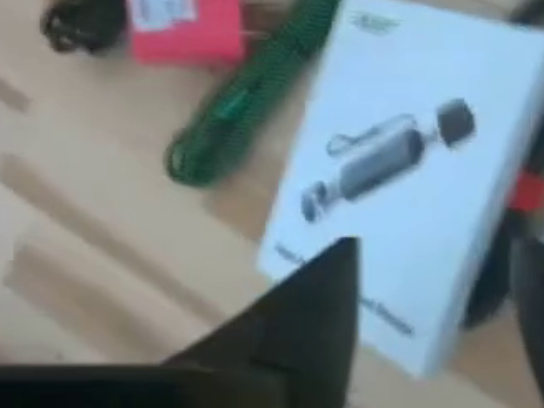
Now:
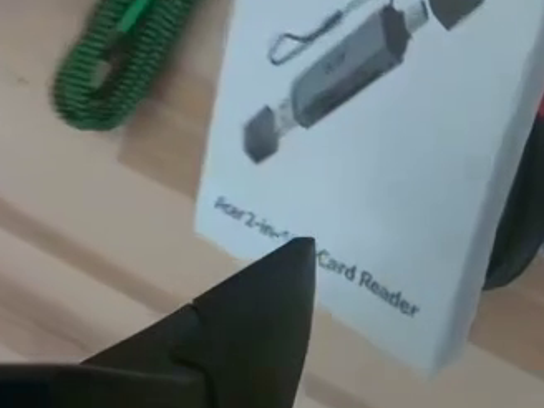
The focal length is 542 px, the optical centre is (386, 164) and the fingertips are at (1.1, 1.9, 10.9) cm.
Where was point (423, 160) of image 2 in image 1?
[425, 230]
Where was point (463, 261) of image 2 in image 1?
[444, 300]
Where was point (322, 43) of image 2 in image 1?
[364, 145]
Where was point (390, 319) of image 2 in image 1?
[395, 337]
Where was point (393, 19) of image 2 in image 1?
[414, 136]
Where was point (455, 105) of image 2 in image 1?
[448, 196]
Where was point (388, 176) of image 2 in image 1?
[402, 239]
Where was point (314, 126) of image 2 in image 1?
[354, 200]
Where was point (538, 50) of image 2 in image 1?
[502, 168]
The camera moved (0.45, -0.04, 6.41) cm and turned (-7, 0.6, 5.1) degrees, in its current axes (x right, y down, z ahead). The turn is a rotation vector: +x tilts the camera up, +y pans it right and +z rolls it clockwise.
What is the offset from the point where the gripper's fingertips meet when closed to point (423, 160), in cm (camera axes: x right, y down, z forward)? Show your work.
Same point in image 1: (425, 230)
Lens distortion: small
With the camera's turn undone = (425, 230) rotated by (7, -0.6, -5.1) degrees = (422, 160)
Disparity in x = 422 - 423 = -1 px, too small to triangulate
Depth by eye ~ 11.8 cm
Right of the camera = (x - centre x) * depth / focal length = (423 - 386) * 11.8 / 542 = 0.8 cm
Down from the camera = (y - centre y) * depth / focal length = (160 - 164) * 11.8 / 542 = -0.1 cm
Offset = (right, down, depth) - fingertips = (0.8, -0.1, 11.8) - (1.1, 1.9, 10.9) = (-0.3, -2.0, 0.9) cm
Between the fingers? no
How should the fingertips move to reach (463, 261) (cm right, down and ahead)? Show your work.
Same point in image 1: (444, 300)
Lens distortion: small
With the camera's turn undone = (444, 300) rotated by (7, -0.6, -5.1) degrees = (446, 226)
Disparity in y = 226 - 261 = -35 px
Pixels from centre = 226 - 164 = 62 px
Depth = (focal length * move down - pixels from centre * move ahead) / disparity = (542 * (-0.04) - 62 * 6.41) / (-35) = (-21.68 - 397.42) / (-35) = -419.1 / (-35) = 12.0 cm
Right of the camera = (x - centre x) * depth / focal length = (463 - 386) * 12.0 / 542 = 1.7 cm
Down from the camera = (y - centre y) * depth / focal length = (261 - 164) * 12.0 / 542 = 2.1 cm
Offset = (right, down, depth) - fingertips = (1.7, 2.1, 12.0) - (1.1, 1.9, 10.9) = (0.6, 0.2, 1.1) cm
Between the fingers? maybe
